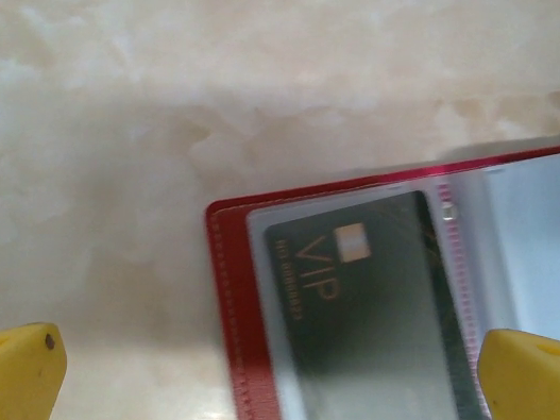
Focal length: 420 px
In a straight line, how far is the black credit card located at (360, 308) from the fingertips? The fingertips are 0.045m from the black credit card located at (360, 308).
